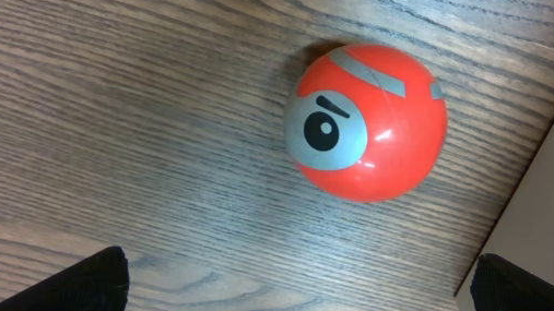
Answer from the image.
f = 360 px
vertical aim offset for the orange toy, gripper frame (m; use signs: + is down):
-0.03
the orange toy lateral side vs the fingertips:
right
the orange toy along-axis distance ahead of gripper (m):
0.03
